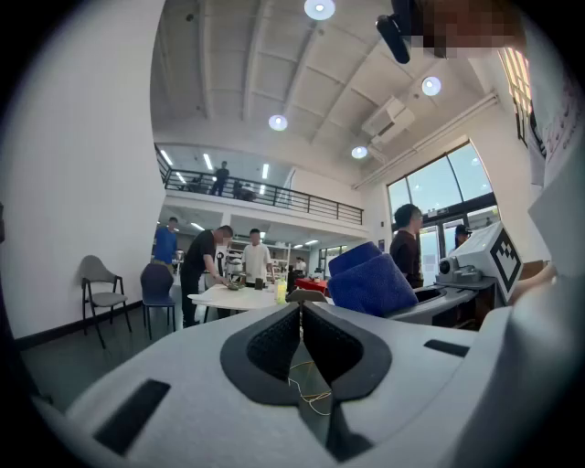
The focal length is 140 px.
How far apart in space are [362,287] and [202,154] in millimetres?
7791

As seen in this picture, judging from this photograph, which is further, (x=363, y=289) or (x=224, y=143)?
(x=224, y=143)

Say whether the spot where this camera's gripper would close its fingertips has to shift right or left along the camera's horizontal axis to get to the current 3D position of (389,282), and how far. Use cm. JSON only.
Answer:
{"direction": "right", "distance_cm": 9.0}

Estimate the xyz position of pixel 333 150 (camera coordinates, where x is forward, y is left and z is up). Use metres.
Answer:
(5.497, -1.612, 3.722)

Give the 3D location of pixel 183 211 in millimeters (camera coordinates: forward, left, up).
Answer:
(4365, 4321, 852)

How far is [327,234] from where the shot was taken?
17.780 ft

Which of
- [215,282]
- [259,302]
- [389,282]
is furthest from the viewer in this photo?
[215,282]

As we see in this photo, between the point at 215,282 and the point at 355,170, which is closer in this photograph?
the point at 215,282

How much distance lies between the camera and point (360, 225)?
17.472 ft

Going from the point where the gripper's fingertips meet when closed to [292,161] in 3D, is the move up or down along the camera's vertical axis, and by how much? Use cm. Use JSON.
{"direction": "up", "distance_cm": 295.1}

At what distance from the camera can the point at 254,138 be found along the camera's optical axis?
15.302 ft

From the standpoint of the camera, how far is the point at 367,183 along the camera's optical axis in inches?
215.15

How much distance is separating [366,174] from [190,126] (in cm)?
783.8

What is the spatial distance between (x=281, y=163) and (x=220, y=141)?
8.231 ft

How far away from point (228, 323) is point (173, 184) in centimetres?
582.1

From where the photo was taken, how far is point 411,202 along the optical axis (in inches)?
154.27

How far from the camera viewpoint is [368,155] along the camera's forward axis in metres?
5.283

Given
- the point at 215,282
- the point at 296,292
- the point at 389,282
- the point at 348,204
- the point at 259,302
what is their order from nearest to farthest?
the point at 389,282
the point at 259,302
the point at 296,292
the point at 215,282
the point at 348,204

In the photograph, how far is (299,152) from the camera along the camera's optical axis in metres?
5.230

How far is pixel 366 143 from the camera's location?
14.521ft

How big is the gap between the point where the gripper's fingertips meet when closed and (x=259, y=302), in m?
1.048

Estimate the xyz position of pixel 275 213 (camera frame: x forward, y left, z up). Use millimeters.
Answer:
(4364, 680, 658)

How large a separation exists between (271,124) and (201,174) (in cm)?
286.0

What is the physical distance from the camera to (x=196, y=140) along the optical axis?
12.946 feet

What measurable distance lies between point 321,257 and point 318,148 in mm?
5572

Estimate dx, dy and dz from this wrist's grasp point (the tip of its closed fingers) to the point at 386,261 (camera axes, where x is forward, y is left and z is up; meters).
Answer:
(0.022, -0.087, 0.023)

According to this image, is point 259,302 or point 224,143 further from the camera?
point 224,143
